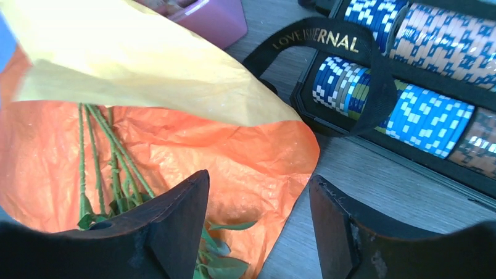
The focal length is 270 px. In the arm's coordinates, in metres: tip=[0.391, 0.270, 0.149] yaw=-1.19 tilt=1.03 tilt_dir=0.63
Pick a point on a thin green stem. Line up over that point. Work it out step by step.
Thin green stem: at (87, 113)
Spot straight below the gripper: (308, 178)
Offset right in the image: about -0.318 m
Offset up in the image: about 0.090 m
Image right, in the arm's axes = (cos(yaw), sin(yaw)) = (cos(-1.19), sin(-1.19)) = (0.372, -0.928)
Image up, in the arm's axes = (-sin(yaw), cos(yaw)) = (0.928, 0.372)
Move = offset right * image right + offset up * image up = -0.318 * (0.372, -0.928) + 0.090 * (0.928, 0.372) = (-0.035, 0.329) m
Goal = tip + move = (0.391, 0.270) + (-0.035, 0.329) = (0.356, 0.599) m
Length of the move = sqrt((-0.035)^2 + 0.329^2) = 0.331 m
Lined up to begin with (within 0.02 m)? 0.331 >= 0.02, so no
